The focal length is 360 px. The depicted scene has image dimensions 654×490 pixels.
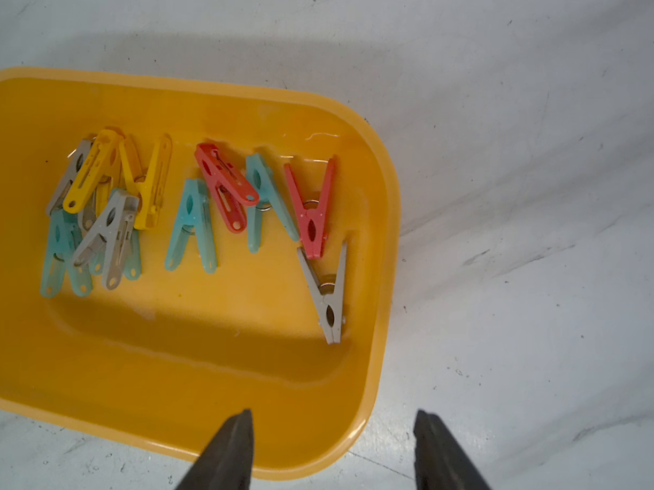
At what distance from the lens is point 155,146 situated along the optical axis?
227 millimetres

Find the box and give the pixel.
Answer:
(167,82)

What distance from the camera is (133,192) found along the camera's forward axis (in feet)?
0.756

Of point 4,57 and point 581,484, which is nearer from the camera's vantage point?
point 581,484

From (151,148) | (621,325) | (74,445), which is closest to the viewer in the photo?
(621,325)

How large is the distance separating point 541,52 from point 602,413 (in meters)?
0.193

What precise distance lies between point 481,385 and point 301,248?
5.09 inches

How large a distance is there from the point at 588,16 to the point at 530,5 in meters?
0.032

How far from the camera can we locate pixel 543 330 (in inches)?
8.03

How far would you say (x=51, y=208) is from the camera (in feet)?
0.793

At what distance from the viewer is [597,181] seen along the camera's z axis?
0.196m

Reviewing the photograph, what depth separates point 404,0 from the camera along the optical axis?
0.212 m

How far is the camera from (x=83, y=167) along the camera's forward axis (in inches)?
8.96

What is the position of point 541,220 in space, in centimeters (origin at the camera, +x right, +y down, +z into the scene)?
(12.3, -1.3, 20.2)

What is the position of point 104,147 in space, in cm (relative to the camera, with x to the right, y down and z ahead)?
(-14.1, -5.8, 23.0)

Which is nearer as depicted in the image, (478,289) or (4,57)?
(478,289)

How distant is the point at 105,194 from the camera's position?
23.0 centimetres

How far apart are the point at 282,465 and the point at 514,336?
0.141 meters
